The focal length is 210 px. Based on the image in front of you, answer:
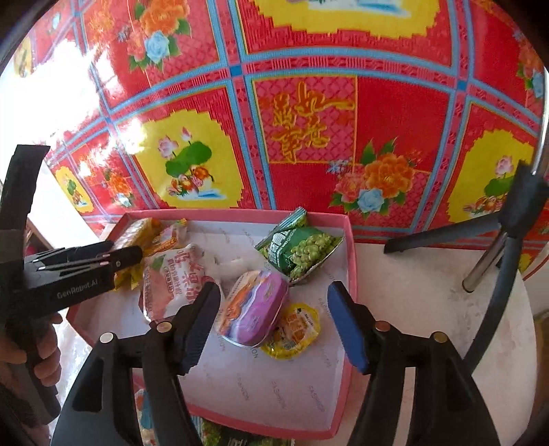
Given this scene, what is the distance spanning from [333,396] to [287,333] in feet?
0.194

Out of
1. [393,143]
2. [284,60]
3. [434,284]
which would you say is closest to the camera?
[284,60]

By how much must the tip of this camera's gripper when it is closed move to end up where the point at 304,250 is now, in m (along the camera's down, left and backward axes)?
(-0.021, -0.021, -0.028)

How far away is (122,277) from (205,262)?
0.365ft

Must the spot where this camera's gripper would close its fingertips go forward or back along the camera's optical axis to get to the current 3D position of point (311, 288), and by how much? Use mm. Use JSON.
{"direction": "forward", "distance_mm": 37}

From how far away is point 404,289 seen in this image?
0.154 metres

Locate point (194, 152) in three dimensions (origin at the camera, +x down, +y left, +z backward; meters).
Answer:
(-0.066, 0.069, -0.161)

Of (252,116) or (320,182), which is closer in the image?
(252,116)

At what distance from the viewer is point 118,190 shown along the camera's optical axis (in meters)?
0.220

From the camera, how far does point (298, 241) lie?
0.546ft

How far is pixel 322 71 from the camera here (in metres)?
0.097

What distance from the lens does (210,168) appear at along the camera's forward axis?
17.1 centimetres

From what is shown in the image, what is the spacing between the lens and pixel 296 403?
0.107 metres

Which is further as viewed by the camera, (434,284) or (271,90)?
(434,284)

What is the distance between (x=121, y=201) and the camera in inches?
9.27

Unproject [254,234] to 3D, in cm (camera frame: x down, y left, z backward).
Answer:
(0.5, 2.1, -21.2)

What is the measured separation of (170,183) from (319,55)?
178 millimetres

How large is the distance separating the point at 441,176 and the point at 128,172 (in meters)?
0.305

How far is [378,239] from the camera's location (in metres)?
0.190

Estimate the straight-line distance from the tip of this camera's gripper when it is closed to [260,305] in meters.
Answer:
0.021

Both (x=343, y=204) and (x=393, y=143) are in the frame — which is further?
(x=343, y=204)

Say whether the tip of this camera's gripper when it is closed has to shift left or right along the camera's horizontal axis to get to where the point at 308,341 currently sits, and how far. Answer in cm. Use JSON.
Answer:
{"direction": "right", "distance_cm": 2.0}

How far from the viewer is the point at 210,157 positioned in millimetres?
162

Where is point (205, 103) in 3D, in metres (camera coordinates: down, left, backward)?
(-0.090, 0.051, -0.126)

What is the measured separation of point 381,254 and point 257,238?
4.84 inches

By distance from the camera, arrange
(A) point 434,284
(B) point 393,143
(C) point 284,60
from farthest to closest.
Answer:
(A) point 434,284, (B) point 393,143, (C) point 284,60

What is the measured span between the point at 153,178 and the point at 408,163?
0.777ft
